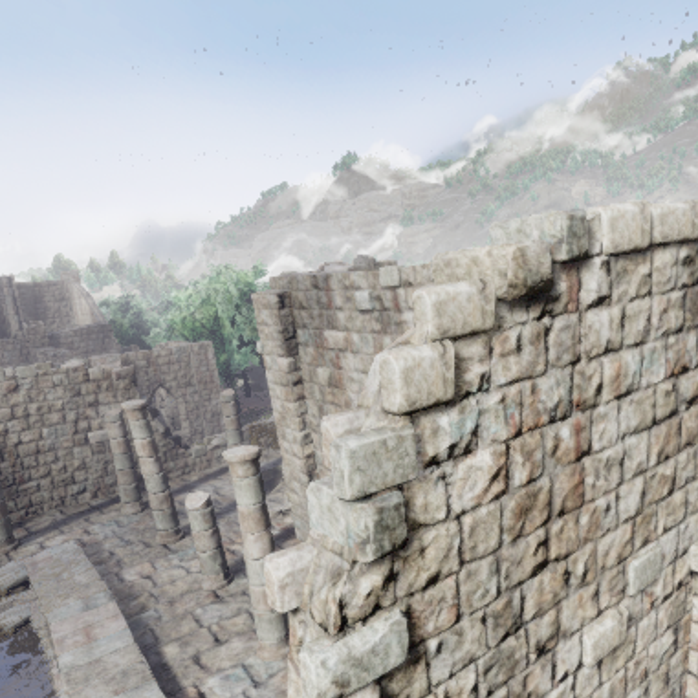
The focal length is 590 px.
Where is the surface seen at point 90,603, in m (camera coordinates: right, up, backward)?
(-5.49, -5.56, -13.00)

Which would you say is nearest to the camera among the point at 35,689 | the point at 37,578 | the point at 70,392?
the point at 35,689

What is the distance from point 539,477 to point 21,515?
20434 mm

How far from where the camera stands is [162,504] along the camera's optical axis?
16.4 metres

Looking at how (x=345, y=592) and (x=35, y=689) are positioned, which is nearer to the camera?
(x=345, y=592)

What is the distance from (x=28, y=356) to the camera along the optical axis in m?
49.5

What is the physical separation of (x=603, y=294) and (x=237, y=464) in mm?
7219

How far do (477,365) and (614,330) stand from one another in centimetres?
158

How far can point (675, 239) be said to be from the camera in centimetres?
511

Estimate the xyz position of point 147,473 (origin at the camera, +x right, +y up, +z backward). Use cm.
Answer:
(-526, -342, -1628)

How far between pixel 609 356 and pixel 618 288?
0.58 m

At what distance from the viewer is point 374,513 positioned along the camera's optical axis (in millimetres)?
3572

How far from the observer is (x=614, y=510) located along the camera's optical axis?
5003mm

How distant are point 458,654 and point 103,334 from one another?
52.4 metres

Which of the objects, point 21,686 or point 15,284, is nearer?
point 21,686

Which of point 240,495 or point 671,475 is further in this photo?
point 240,495

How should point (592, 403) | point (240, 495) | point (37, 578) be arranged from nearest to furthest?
1. point (592, 403)
2. point (240, 495)
3. point (37, 578)

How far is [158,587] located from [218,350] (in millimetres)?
33594

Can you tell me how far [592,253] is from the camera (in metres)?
4.63

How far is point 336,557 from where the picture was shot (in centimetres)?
374

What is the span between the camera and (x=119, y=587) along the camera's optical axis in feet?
46.9

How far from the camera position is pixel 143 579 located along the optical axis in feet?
47.6

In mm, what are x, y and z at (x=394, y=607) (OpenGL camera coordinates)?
(310, -1742, -3757)
